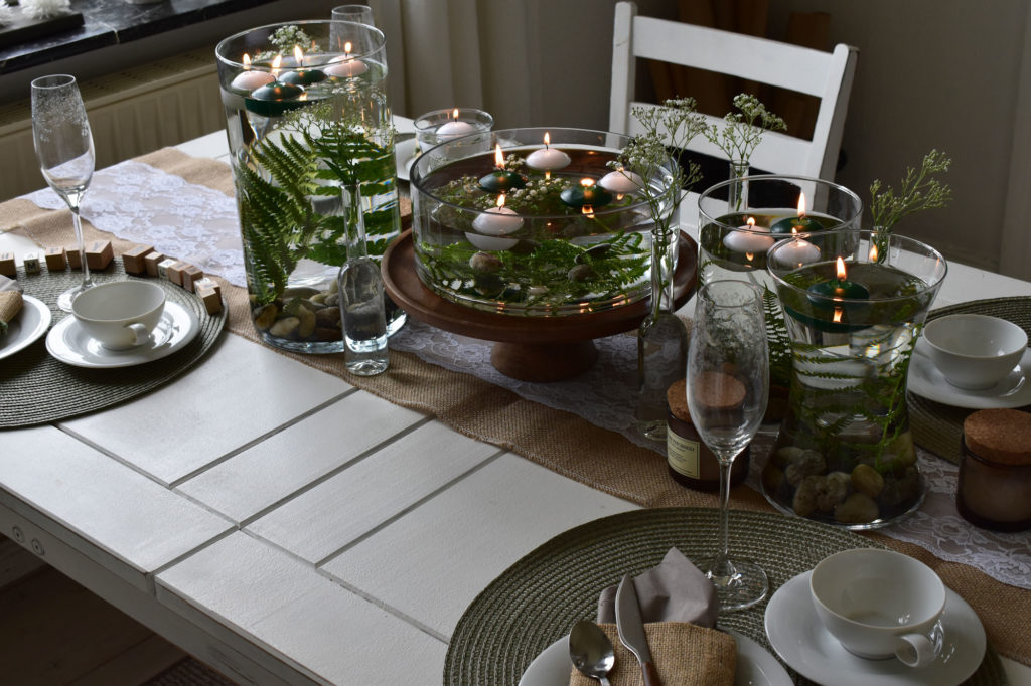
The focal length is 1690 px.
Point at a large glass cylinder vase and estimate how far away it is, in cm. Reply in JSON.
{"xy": [306, 167], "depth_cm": 158.1}
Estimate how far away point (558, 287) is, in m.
1.465
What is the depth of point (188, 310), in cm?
170.1
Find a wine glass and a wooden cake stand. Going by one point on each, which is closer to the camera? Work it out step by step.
Wine glass: pixel (728, 409), depth: about 118.1 cm
Wooden cake stand: pixel (525, 332), depth: about 144.4 cm
Comparison: 118.1 < 144.4
Answer: wine glass
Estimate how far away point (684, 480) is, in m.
1.384
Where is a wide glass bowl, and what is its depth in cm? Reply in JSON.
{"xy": [533, 224], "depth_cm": 143.3}
